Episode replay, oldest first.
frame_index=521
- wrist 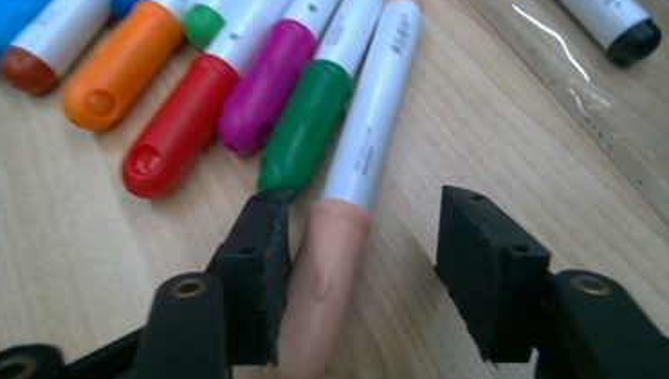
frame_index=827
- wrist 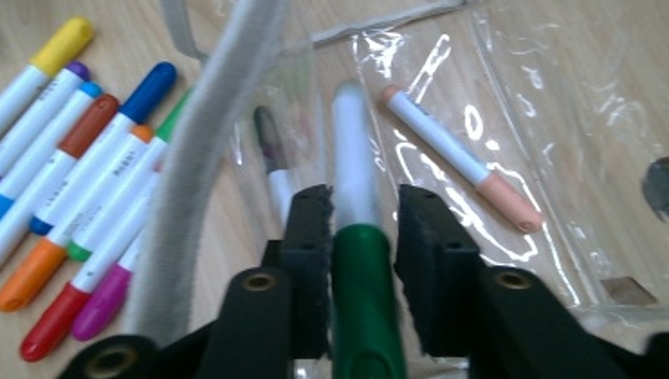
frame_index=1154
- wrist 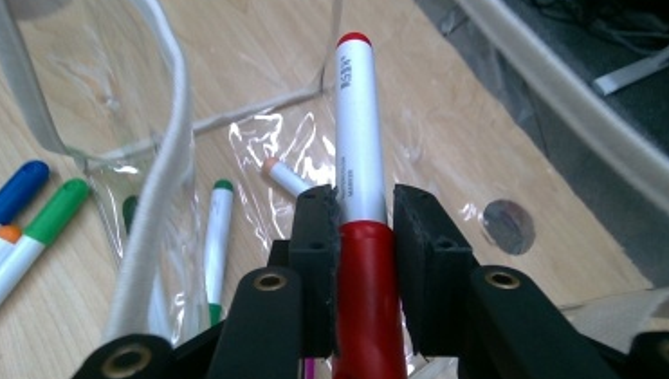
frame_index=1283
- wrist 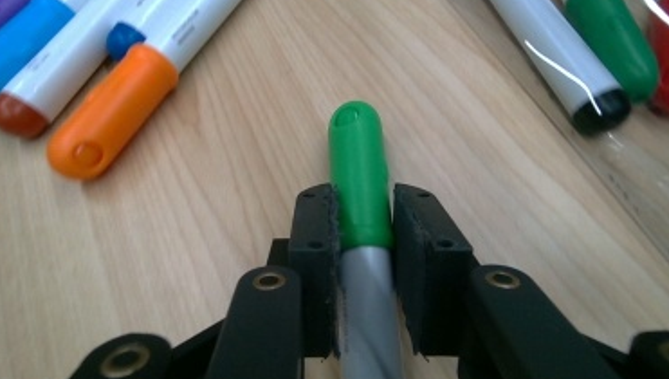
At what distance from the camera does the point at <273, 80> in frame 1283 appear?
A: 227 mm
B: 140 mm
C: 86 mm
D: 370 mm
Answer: B: 140 mm
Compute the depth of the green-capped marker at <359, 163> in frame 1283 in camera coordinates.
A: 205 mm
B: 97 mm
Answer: B: 97 mm
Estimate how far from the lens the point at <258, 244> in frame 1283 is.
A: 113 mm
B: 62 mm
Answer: A: 113 mm
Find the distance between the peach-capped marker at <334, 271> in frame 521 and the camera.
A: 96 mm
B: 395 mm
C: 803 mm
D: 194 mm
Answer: A: 96 mm
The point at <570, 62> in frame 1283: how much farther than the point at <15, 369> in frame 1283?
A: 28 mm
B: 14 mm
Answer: A: 28 mm
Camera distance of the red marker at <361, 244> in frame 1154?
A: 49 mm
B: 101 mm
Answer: B: 101 mm
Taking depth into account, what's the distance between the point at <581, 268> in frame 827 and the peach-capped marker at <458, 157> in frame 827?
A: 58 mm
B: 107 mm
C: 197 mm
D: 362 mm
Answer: B: 107 mm
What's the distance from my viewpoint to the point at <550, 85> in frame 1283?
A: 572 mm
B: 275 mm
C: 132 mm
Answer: C: 132 mm
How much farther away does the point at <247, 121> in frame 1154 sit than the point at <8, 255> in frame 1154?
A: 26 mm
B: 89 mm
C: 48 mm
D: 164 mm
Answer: B: 89 mm
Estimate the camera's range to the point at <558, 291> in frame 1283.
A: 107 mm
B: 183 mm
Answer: A: 107 mm
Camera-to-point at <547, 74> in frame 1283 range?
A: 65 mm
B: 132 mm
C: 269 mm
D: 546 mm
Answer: B: 132 mm
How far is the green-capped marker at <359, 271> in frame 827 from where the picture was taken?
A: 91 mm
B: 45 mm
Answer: A: 91 mm
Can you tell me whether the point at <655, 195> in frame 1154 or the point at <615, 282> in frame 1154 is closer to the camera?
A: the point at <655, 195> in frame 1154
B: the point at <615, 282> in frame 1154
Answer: A: the point at <655, 195> in frame 1154
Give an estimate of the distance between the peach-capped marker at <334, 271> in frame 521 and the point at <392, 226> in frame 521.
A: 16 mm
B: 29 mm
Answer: B: 29 mm
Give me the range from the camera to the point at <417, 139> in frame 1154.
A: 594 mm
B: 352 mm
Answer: B: 352 mm
